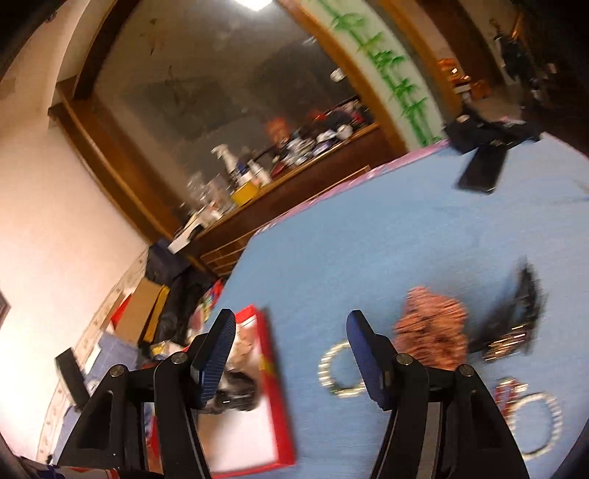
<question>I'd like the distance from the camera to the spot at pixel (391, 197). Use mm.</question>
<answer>approx. 403 mm</answer>
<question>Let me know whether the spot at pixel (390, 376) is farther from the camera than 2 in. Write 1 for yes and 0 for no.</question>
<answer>1</answer>
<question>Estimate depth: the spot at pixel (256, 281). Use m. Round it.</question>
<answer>approx. 0.49 m</answer>
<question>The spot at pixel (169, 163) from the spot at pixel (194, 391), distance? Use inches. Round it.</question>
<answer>approx. 50 in</answer>
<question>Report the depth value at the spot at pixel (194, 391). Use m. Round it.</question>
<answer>approx. 0.07 m</answer>
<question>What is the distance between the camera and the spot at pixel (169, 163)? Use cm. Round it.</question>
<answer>approx. 103 cm</answer>
